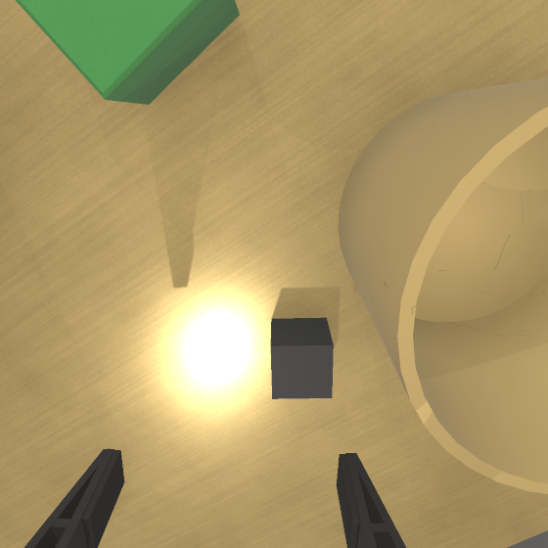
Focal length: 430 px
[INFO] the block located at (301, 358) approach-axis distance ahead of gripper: 3.9 centimetres.
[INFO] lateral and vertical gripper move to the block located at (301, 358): 2.3 centimetres right, 1.4 centimetres up.
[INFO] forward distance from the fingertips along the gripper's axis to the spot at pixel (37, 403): 6.4 centimetres.
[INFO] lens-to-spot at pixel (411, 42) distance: 14.3 centimetres.
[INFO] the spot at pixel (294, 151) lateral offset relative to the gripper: 2.0 centimetres right.
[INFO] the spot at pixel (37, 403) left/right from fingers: 9.4 centimetres left.
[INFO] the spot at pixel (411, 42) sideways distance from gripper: 5.9 centimetres right.
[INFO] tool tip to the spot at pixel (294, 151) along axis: 6.1 centimetres.
